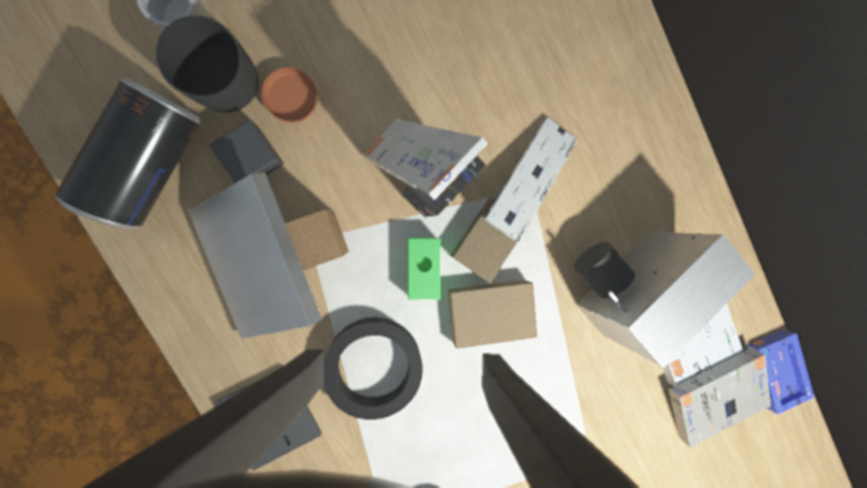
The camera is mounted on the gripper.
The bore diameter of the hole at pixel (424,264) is 1.7cm.
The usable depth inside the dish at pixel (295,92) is 1.1cm.
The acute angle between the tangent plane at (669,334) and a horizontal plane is 0°.
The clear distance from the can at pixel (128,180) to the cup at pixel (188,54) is 1.1cm.
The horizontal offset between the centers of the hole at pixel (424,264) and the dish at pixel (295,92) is 21.8cm.
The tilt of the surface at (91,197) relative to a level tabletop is 13°.
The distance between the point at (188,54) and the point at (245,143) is 10.6cm.
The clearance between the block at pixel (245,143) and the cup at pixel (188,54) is 2.2cm.
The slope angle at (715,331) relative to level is 0°.
